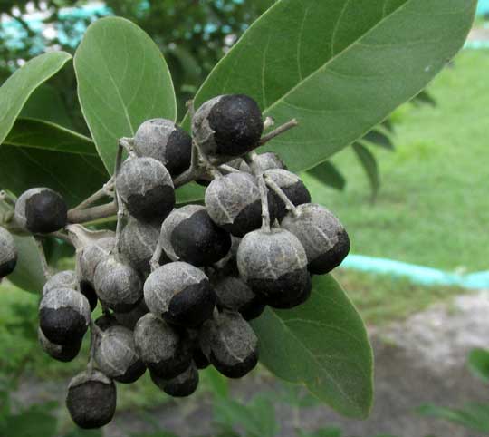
Depth to the gray fuzzy berry located at (319, 237), please. Answer in cm. A rough figure will do. Leave out the unit.
10
So is the unripe fruit located at (273, 266) further from the camera than 4.8 centimetres, would you say?
Yes.
Less than 5.7 centimetres between the lens and the green leaf located at (121, 82)?
No.
Am I right that the spot at pixel (333, 22) is closer to the camera than the spot at pixel (52, 250), or not?
Yes.
How far into the scene is the spot at pixel (233, 297), counting from the camera? Answer in cm. A rough figure will do. Leave out the unit.
10
How far back from the lens is the spot at pixel (47, 210)? Answer in cm. A rough figure will do. Leave out the unit.
11
